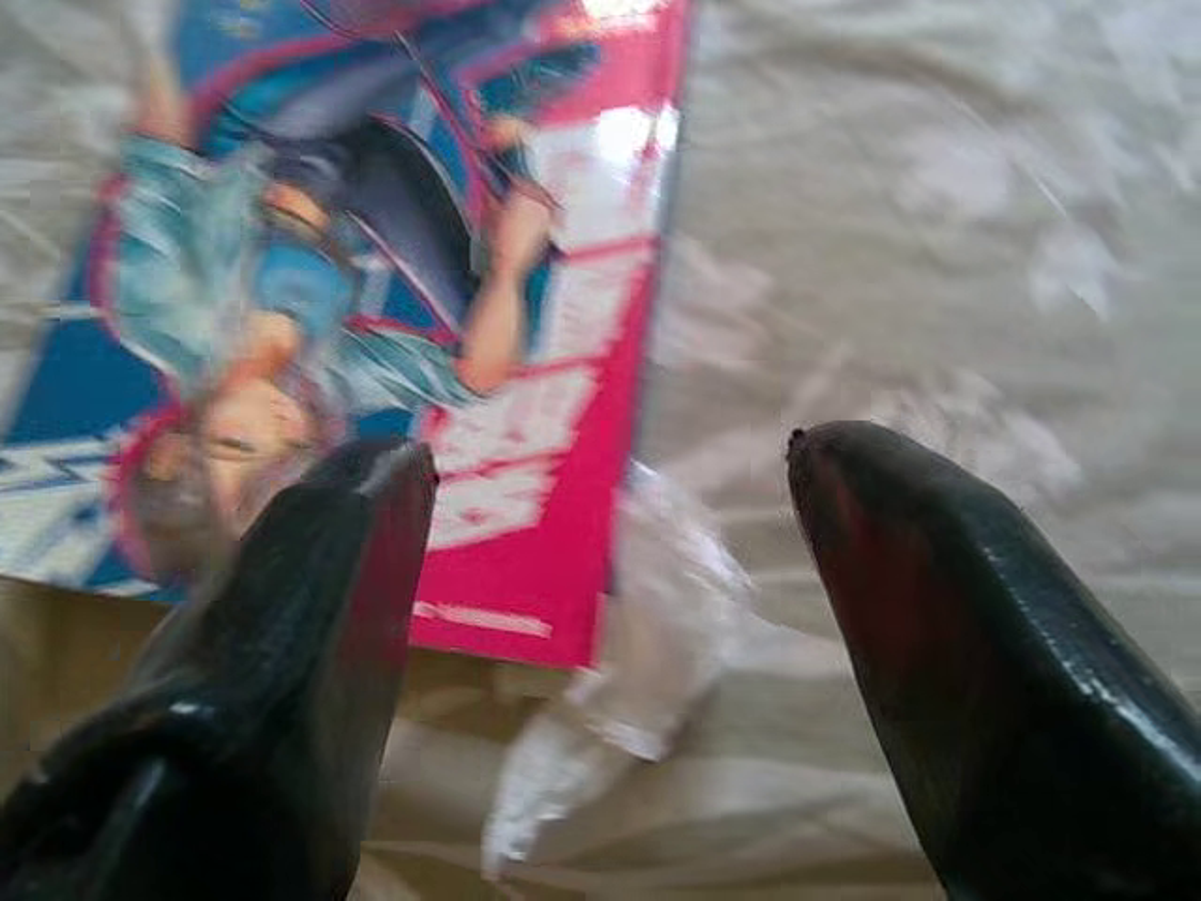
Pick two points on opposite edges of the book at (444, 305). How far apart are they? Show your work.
Physical size ≈ 14.5 cm
Endpoints: (79, 248), (642, 337)
Apparent size = sqrt((642 - 79)^2 + (337 - 248)^2) = 570 px
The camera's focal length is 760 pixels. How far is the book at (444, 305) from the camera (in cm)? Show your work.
Distance from the camera = focal length * physical size / apparent size = 760 * 14.5 / 570 = 19.3 cm
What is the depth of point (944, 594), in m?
0.07
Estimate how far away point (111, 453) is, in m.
0.18
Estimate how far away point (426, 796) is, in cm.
17.0
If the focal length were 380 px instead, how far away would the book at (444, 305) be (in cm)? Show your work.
Distance from the camera = focal length * physical size / apparent size = 380 * 14.5 / 570 = 9.7 cm
